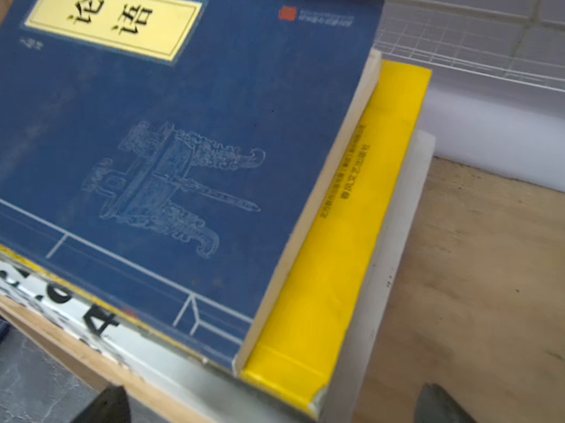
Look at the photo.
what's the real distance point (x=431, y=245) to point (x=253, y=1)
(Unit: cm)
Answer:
14.9
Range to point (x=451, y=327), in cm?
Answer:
17.8
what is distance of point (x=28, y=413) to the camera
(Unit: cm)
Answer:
35.4
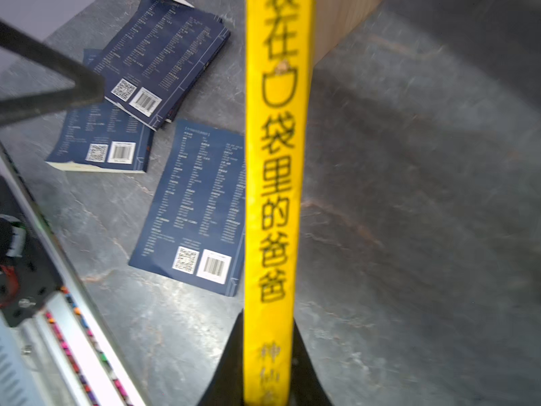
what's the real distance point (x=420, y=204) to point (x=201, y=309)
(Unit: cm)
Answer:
28.5
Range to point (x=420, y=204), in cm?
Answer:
28.1
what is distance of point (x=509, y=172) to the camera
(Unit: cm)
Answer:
28.5
